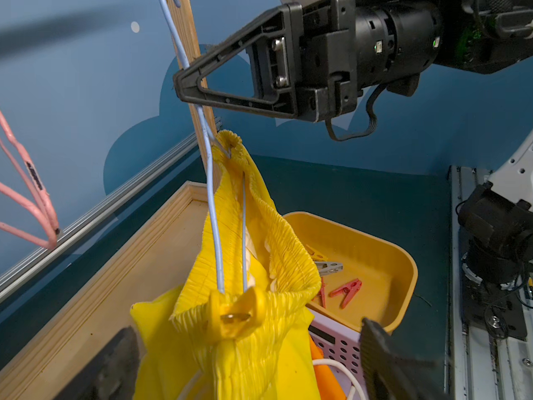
### Would shoving the red clothespin @ (350, 289) rightward bring it closer to the middle of the picture?
No.

### Which would survive longer if the image were gradually cropped from the right: the yellow clothespin @ (244, 319) or the red clothespin @ (350, 289)?
The yellow clothespin.

### Moving straight at a fixed speed, which of the red clothespin @ (350, 289) or the yellow clothespin @ (244, 319) would take the camera more seconds to touch?
The red clothespin.

### If a photographer sorted just the yellow clothespin @ (244, 319) and the red clothespin @ (350, 289) into near and far layers, would the red clothespin @ (350, 289) go in the foreground or the background?
The background.

